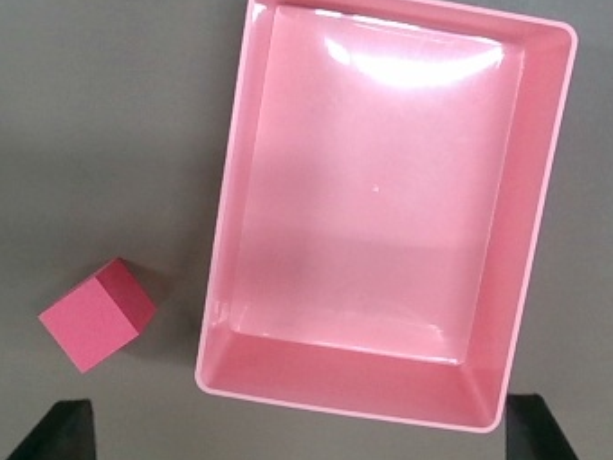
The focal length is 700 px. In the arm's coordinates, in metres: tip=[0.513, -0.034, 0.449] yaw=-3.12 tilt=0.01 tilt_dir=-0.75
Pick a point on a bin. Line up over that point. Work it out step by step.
Bin: pixel (539, 172)
Going straight down, the gripper lands at: (332, 165)
Error right in the picture ≈ 0.157 m
Error up in the picture ≈ 0.004 m
Picture right, in the arm's axes = (cos(yaw), sin(yaw)) = (cos(-3.12), sin(-3.12)) = (-1.000, -0.022)
Picture up, in the arm's axes = (-sin(yaw), cos(yaw)) = (0.022, -1.000)
Move = error right * picture right + error up * picture up = 0.157 * (-1.000, -0.022) + 0.004 * (0.022, -1.000) = (-0.157, -0.007) m
Goal = tip + move = (0.513, -0.034) + (-0.157, -0.007) = (0.356, -0.041) m
Distance to move = sqrt((-0.157)^2 + (-0.007)^2) = 0.157 m
Lined up before moving (within 0.02 m)? 0.157 >= 0.02, so no
